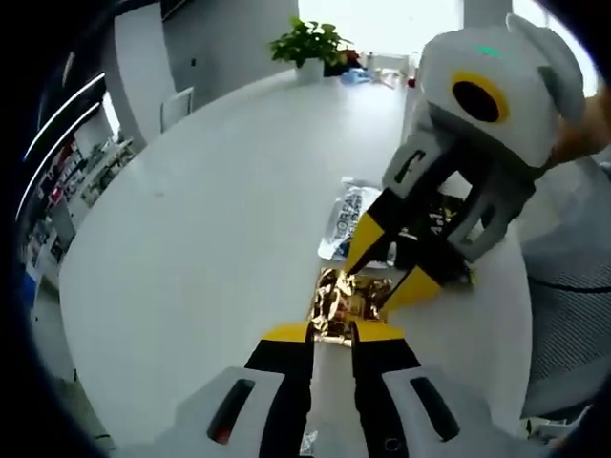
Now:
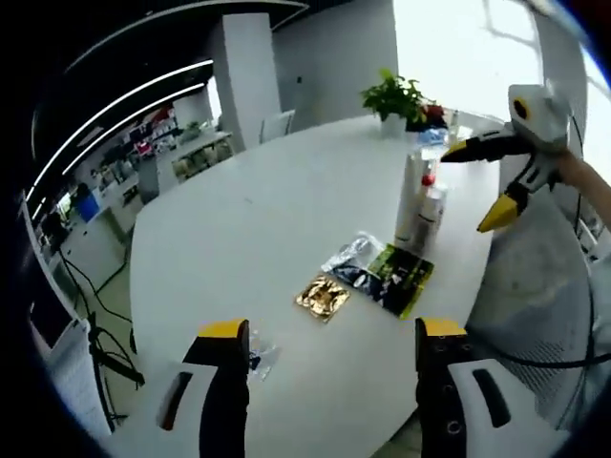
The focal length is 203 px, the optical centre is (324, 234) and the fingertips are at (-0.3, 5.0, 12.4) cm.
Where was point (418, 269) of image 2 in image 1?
[450, 210]
